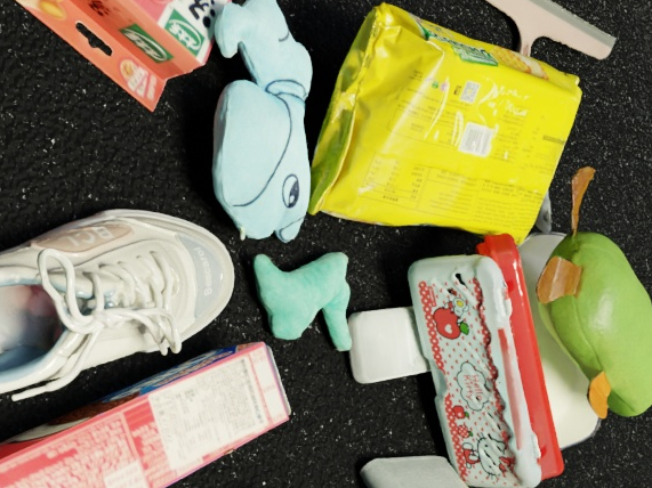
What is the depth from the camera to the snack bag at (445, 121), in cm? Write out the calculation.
Edge pixels: (331, 100), (551, 183)
Physical span parallel to the image plane ≈ 18.3 cm
Span in the image = √((551 - 331)² + (183 - 100)²) = 235 px
Focal length ≈ 1050 px
Distance = focal length × physical span / span in the image = 1050 × 18.3 / 235 = 81.8 cm
